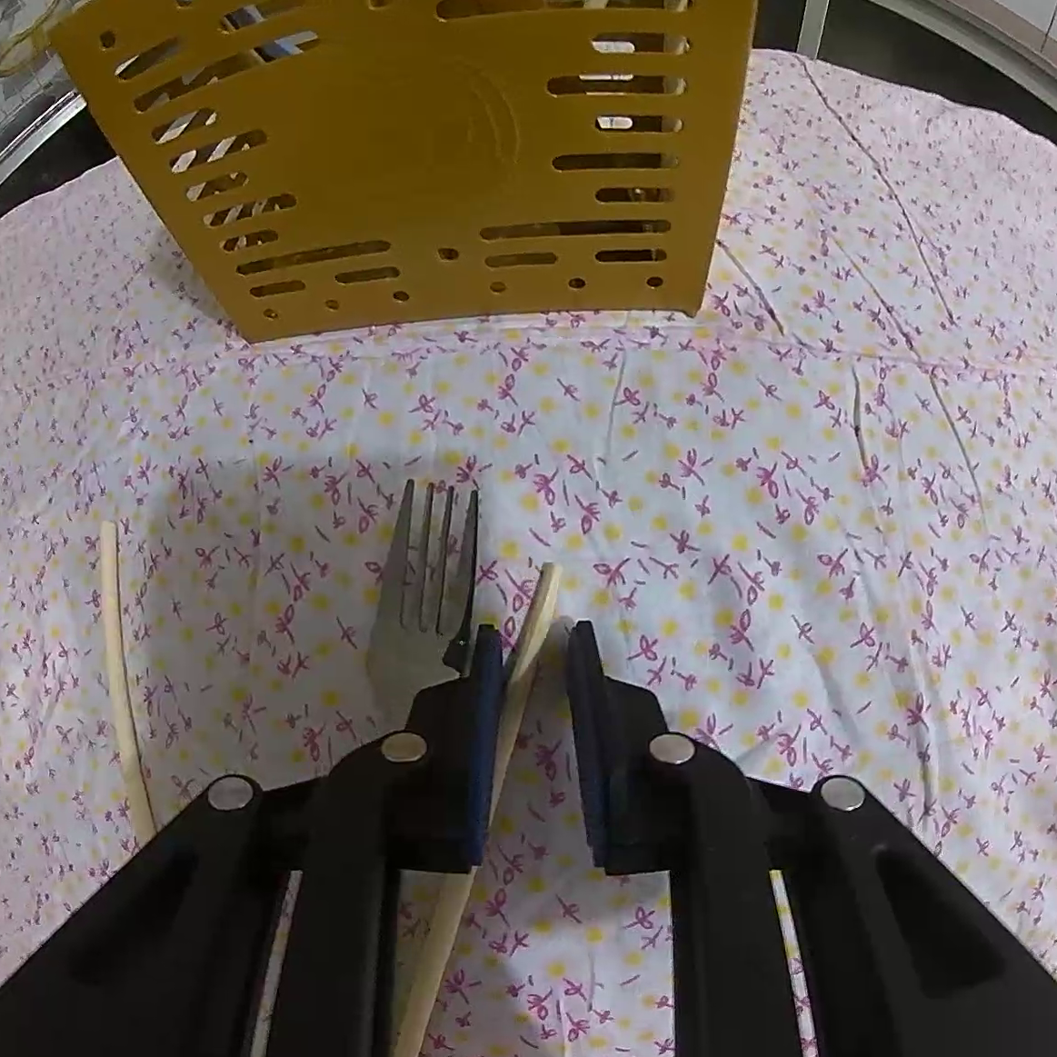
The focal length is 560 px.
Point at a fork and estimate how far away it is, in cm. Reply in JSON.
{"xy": [419, 645], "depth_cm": 12.7}
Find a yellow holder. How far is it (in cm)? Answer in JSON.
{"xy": [369, 124], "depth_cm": 10.0}
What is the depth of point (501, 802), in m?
0.11
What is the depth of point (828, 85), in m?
0.21
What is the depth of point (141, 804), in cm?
11.3
